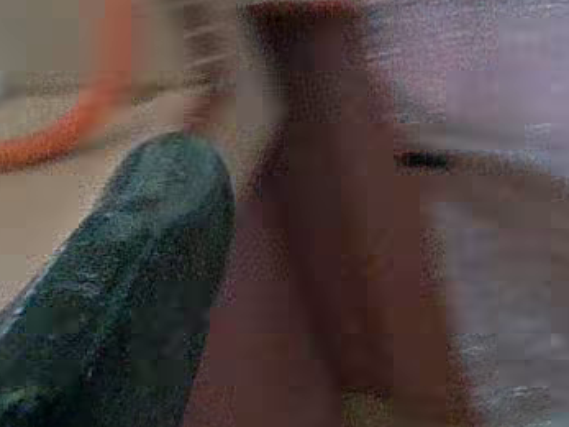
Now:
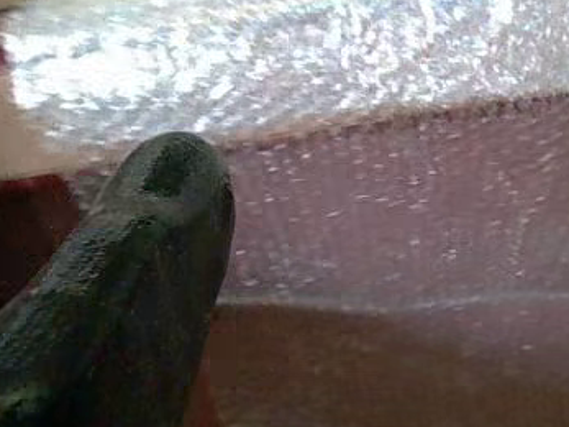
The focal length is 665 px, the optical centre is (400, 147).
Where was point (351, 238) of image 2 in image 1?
out of view
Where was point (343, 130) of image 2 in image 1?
out of view
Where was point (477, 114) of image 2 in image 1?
out of view
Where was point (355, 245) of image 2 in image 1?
out of view
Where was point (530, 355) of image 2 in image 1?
out of view
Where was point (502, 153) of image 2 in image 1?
out of view
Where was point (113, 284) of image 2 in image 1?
on the gripper
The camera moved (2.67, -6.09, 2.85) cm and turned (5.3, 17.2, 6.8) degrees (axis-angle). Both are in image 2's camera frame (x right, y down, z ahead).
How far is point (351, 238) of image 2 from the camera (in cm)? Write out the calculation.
Match in image 1: out of view, so can't triangulate
Estimated depth ~ 44.0 cm
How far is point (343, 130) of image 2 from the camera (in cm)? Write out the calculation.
Match in image 1: out of view, so can't triangulate
Estimated depth ~ 37.4 cm
